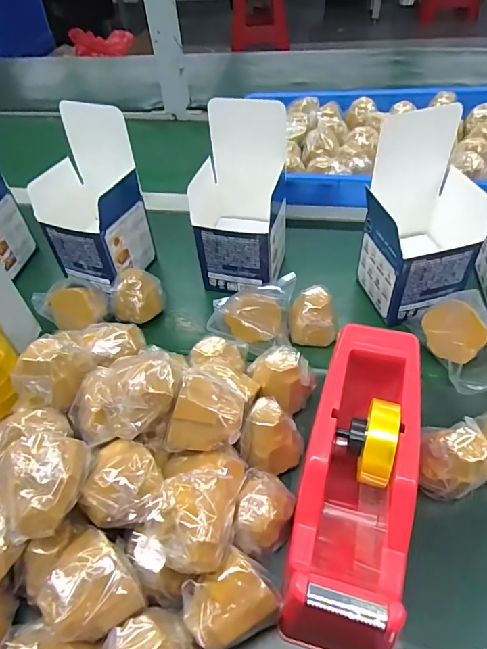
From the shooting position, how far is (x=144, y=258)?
52.2 centimetres

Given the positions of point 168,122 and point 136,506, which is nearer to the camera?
point 136,506

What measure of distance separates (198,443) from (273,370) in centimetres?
9.4

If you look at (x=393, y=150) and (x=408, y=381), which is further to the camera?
(x=393, y=150)

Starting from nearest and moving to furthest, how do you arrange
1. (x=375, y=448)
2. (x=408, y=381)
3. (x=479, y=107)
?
(x=375, y=448), (x=408, y=381), (x=479, y=107)

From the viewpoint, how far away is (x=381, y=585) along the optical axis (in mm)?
263

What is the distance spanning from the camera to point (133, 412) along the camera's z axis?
0.930 feet

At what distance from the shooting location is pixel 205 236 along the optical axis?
1.477 ft

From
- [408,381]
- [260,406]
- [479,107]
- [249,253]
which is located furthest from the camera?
[479,107]

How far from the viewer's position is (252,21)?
7.079 feet

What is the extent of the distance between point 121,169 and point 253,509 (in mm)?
351

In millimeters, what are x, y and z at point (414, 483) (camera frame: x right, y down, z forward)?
(106, 99, 275)

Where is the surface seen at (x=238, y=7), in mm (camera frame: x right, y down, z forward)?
(-25, -1536, 2135)

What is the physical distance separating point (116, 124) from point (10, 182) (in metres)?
0.164

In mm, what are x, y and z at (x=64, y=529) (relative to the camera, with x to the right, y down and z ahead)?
(-117, 134, 289)

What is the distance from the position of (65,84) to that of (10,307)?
1169 mm

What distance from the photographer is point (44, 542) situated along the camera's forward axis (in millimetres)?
287

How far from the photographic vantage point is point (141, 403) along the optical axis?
282 mm

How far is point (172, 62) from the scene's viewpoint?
27.58 inches

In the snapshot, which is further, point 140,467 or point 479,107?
point 479,107

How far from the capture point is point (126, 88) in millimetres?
1503

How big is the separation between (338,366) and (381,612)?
0.152 metres

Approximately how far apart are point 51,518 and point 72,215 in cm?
34.7
